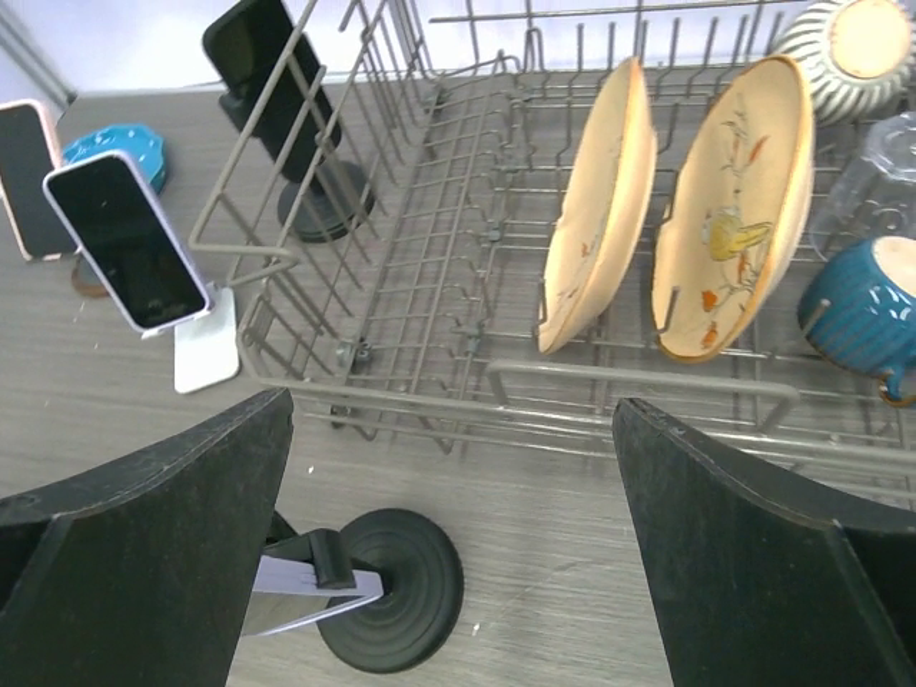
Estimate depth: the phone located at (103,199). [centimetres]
45.8 cm
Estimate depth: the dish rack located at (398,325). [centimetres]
53.0 cm
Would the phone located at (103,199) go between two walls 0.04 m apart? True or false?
False
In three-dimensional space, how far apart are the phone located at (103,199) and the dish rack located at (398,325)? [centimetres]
26.7 cm
